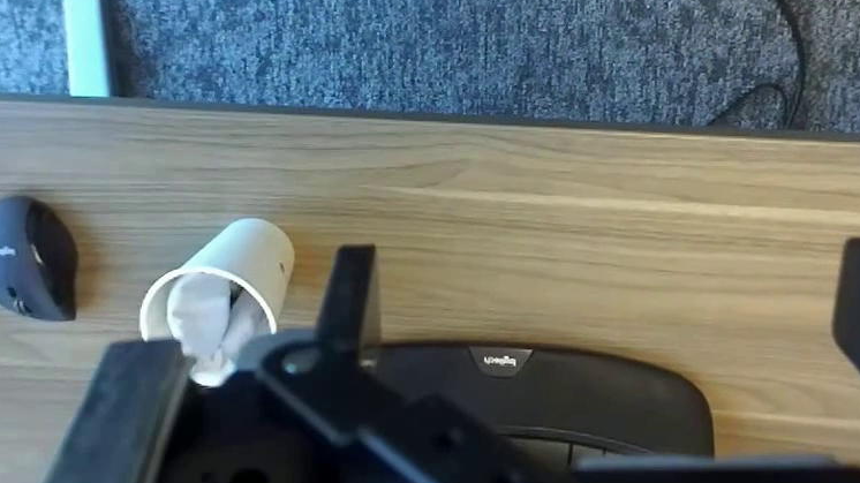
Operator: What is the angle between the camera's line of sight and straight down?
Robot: 27 deg
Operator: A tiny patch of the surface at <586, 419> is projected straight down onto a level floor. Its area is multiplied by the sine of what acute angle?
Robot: 70 deg
